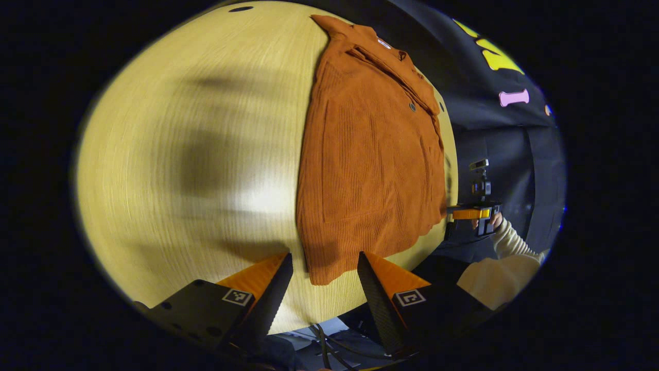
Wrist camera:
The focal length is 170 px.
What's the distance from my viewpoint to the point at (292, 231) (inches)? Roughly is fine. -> Its depth is about 5 inches.
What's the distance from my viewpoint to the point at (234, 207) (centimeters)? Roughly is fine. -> The point at (234, 207) sits about 11 centimeters away.
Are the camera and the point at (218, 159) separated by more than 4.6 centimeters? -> yes
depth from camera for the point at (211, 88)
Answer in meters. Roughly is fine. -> Its depth is about 0.08 meters.
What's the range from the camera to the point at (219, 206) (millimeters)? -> 99 millimeters, roughly.
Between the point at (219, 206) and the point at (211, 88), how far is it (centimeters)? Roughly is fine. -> Around 11 centimeters.
